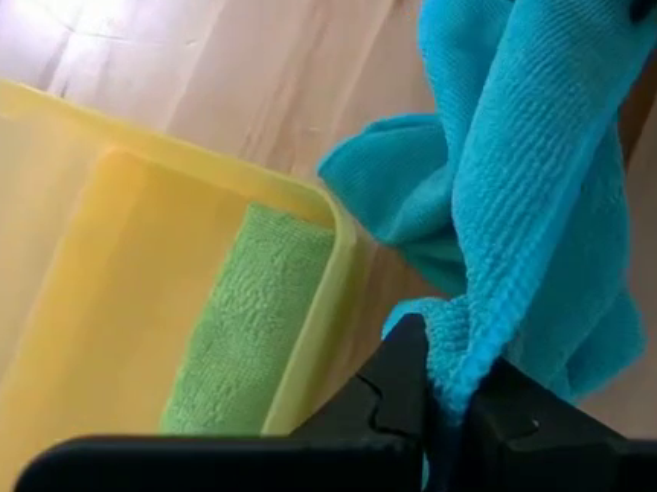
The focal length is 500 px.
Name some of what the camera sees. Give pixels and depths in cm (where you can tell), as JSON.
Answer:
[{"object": "teal towel", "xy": [485, 319]}, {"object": "yellow basket", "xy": [66, 281], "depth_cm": 27.5}, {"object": "rolled lime green towel", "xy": [241, 334], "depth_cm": 19.6}]

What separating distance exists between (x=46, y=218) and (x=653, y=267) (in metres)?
0.300

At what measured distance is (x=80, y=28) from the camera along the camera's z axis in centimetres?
29.4

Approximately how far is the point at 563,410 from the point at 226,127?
0.225 meters

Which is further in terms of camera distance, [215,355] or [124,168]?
[124,168]

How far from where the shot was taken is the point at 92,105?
0.285 metres

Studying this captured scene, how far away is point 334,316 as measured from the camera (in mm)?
201

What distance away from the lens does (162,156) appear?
23.7cm

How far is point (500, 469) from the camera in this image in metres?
0.058

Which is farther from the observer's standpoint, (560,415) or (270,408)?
(270,408)

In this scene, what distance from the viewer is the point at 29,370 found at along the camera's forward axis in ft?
0.905

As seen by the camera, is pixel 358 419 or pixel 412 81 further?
pixel 412 81

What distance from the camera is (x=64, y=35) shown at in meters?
0.297

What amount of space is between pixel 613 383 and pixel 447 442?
145 millimetres

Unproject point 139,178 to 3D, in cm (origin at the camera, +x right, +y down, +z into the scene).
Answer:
(-9.5, -3.4, 26.6)

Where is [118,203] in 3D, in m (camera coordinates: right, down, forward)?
(-0.107, -0.022, 0.269)

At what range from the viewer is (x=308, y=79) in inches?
9.59

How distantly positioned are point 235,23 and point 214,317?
153 mm
